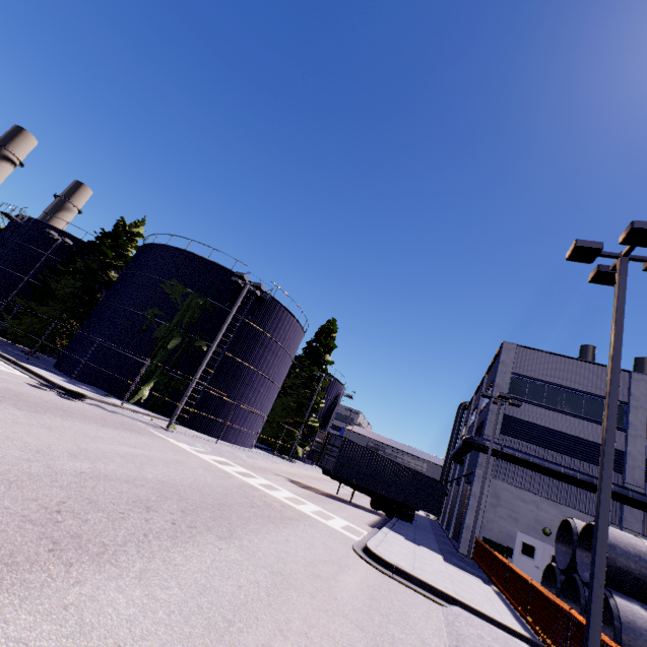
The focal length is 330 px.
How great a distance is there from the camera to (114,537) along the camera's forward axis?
16.6ft

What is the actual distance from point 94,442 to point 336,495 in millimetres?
18528

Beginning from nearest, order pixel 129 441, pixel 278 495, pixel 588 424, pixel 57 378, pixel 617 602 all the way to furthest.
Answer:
pixel 617 602 → pixel 129 441 → pixel 278 495 → pixel 57 378 → pixel 588 424

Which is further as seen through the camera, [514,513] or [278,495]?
[514,513]

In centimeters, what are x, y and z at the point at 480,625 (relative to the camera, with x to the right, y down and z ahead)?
(395, 760, 818)

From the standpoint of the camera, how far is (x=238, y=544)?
689cm

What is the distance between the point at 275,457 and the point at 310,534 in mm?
23473

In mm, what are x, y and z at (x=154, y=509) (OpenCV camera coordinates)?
(-3548, 3911, 6833)

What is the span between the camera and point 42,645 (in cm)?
283

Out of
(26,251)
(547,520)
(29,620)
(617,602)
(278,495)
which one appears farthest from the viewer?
(26,251)

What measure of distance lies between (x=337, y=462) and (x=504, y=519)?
36.7 feet

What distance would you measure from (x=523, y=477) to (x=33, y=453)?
83.3 feet

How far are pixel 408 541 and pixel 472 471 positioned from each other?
10.4m

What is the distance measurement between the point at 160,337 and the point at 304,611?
22.3 m

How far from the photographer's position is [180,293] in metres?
25.2

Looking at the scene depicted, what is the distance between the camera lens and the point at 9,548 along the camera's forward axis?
3826 mm

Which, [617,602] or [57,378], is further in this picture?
[57,378]

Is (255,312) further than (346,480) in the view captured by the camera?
Yes

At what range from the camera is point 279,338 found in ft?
96.5

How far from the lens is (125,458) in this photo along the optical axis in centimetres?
960

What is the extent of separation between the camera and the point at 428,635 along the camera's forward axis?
6.53 metres

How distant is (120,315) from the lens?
2488 cm

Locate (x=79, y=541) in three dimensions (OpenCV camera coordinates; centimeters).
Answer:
(-342, 307, 456)
